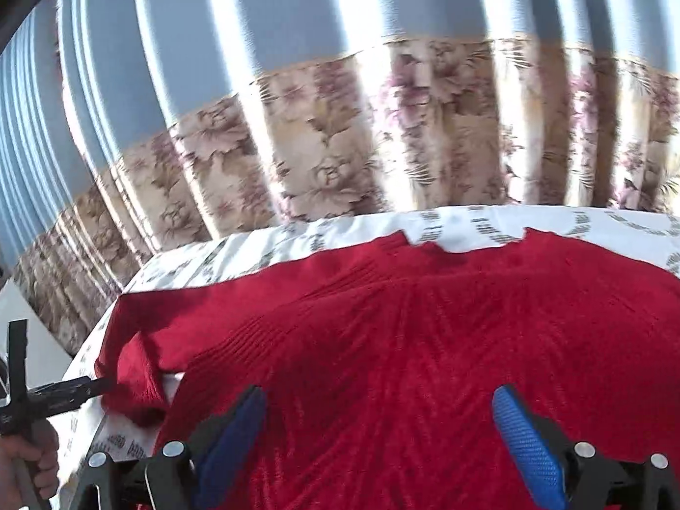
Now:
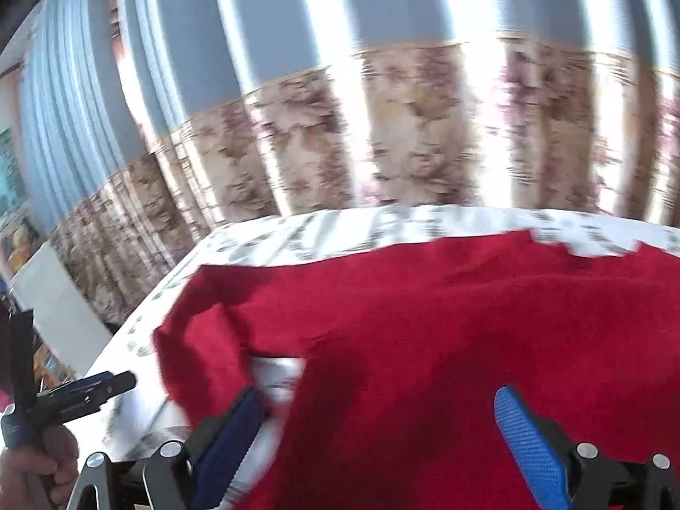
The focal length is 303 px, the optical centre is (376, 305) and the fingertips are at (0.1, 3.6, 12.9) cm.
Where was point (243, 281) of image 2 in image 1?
[156, 306]
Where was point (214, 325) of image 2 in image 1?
[134, 348]
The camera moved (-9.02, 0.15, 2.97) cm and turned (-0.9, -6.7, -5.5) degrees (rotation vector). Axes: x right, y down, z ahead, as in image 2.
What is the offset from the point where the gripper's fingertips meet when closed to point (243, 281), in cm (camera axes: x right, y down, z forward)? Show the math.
In image 1: (156, 306)
Lens distortion: too large to triangulate
Depth ~ 32.1 cm
Right of the camera ~ -15.2 cm
Down from the camera ~ -2.7 cm
From the fingertips = (right, down, depth) - fingertips = (-15.2, -2.7, 32.1) - (0.1, 3.6, 12.9) = (-15.3, -6.3, 19.2) cm
If I closed now, would that point be between the fingertips? no
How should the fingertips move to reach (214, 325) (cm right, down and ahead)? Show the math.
In image 1: (134, 348)
Lens distortion: too large to triangulate
Depth ~ 26.3 cm
Right of the camera ~ -15.6 cm
Down from the camera ~ 1.9 cm
From the fingertips = (right, down, depth) - fingertips = (-15.6, 1.9, 26.3) - (0.1, 3.6, 12.9) = (-15.7, -1.7, 13.4) cm
If I closed now, would that point be between the fingertips? no
